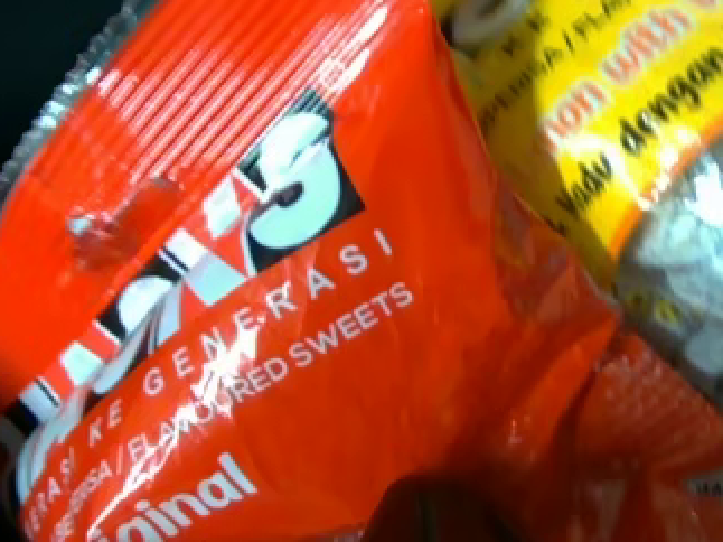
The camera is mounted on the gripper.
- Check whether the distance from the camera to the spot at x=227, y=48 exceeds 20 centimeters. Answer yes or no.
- no
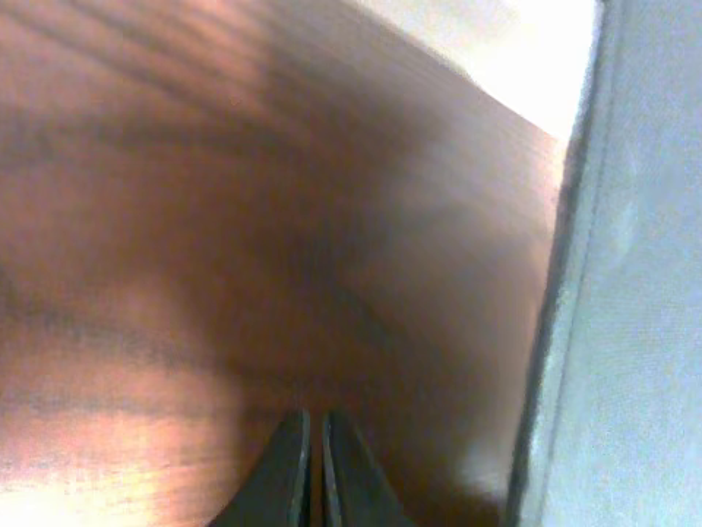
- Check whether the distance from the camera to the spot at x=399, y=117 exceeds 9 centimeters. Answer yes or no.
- yes
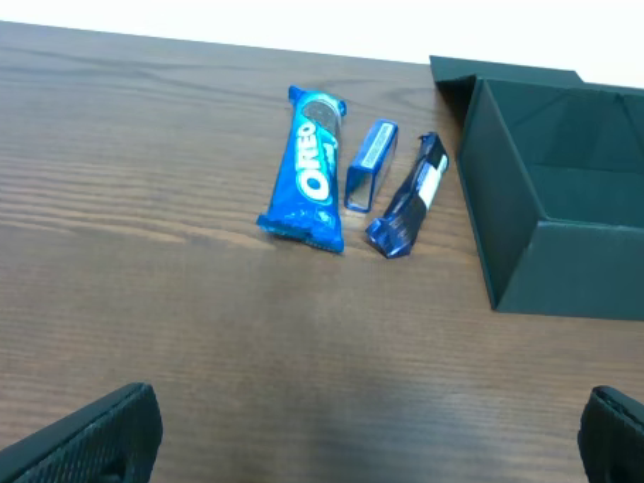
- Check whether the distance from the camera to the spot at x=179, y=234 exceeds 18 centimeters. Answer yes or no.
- yes
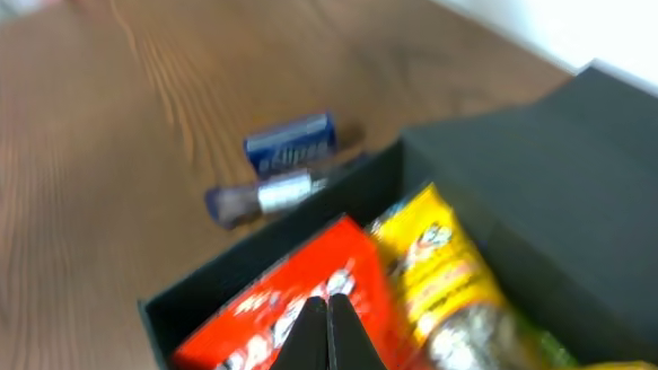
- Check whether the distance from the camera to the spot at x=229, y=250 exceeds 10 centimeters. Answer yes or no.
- yes
